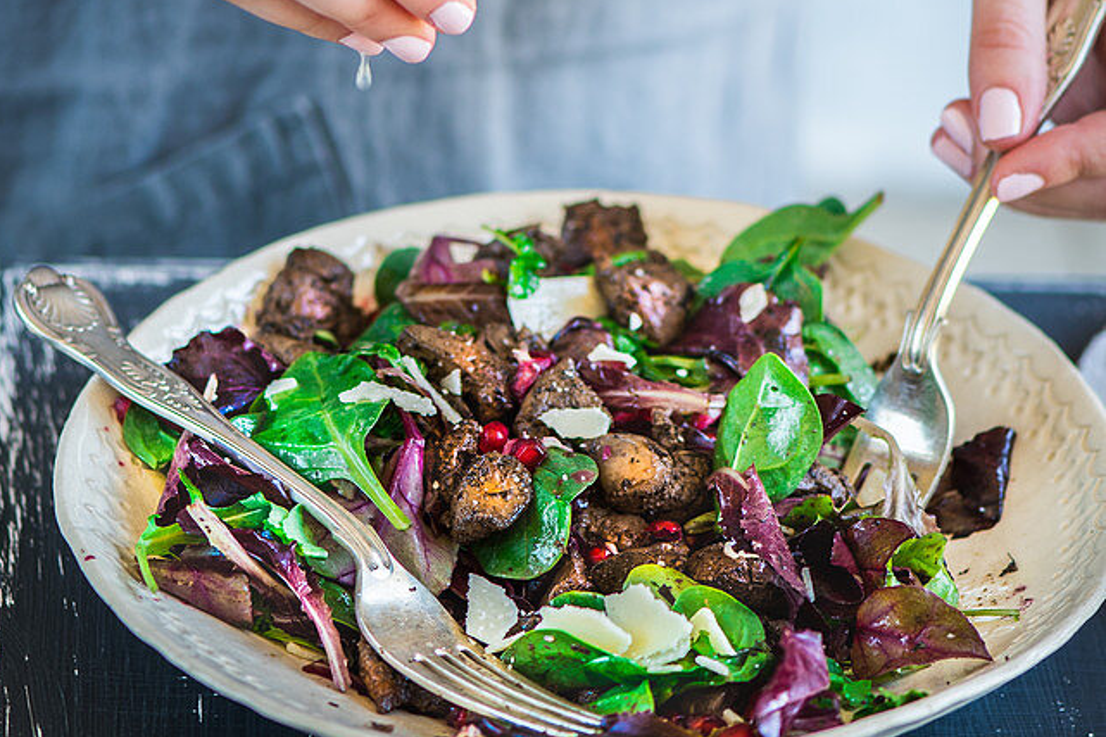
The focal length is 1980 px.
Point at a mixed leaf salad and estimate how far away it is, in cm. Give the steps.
Pixel: (577, 480)
Edges: (128, 411), (987, 525)
Span in the image = sqrt((987 - 128)**2 + (525 - 411)**2) = 867 px
Actual span ~ 19.8 cm
Distance = focal length * actual span / span in the image = 1980 * 19.8 / 867 = 45.2 cm
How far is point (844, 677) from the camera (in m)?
0.414
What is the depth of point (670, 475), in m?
0.456
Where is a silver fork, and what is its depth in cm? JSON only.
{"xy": [373, 560], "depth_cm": 42.6}
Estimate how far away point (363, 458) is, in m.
0.449
